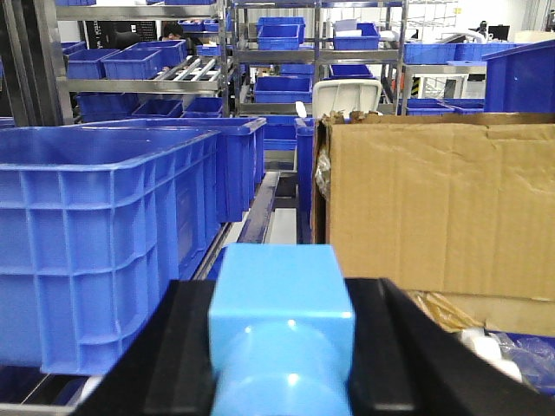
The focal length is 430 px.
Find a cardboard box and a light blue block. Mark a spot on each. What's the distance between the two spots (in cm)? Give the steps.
Cardboard box: pixel (440, 204), depth ~ 38.0 cm
Light blue block: pixel (282, 315), depth ~ 8.3 cm
Offset across the image ~ 14.3 cm
Depth offset = 38.0 - 8.3 = 29.7 cm
Distance = sqrt(offset across the image**2 + depth offset**2) = sqrt(14.3**2 + 29.7**2) = 33.0 cm
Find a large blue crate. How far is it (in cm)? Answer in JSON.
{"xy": [95, 201], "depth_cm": 29.7}
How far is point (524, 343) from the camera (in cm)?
39.0
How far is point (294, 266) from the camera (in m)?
0.099
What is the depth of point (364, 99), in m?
2.767
